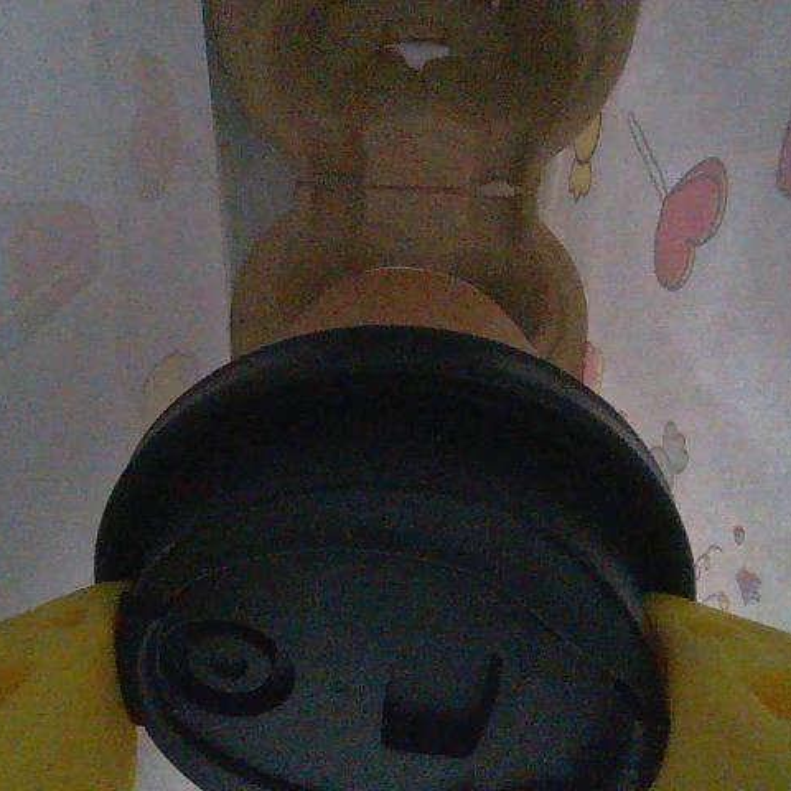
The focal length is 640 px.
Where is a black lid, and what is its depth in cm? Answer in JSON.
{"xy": [391, 539], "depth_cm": 6.7}
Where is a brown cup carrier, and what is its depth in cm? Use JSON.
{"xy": [414, 226], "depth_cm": 19.1}
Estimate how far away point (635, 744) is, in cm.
7.6
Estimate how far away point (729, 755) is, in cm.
6.4
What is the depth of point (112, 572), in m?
0.090
